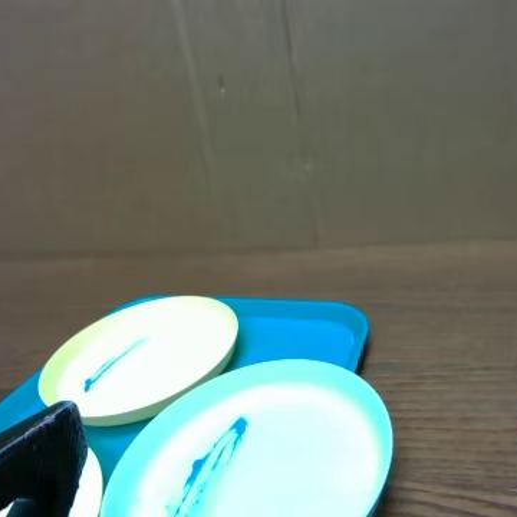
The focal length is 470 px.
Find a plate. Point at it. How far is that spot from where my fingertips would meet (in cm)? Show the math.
Where the fingertips would meet: pixel (303, 428), depth ≈ 9.5 cm
Plate: pixel (269, 445), depth ≈ 32.8 cm
Ahead = object depth − fingertip depth = 32.8 − 9.5 = 23.3 cm
Right of the fingertips ≈ -2.5 cm
Down from the fingertips ≈ 9.8 cm
Total distance = √(ahead² + right² + down²) = √(23.3² + (-2.5)² + 9.8²) = 25.4 cm
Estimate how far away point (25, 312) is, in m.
0.607
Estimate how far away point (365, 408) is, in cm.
31.7
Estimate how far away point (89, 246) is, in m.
0.762
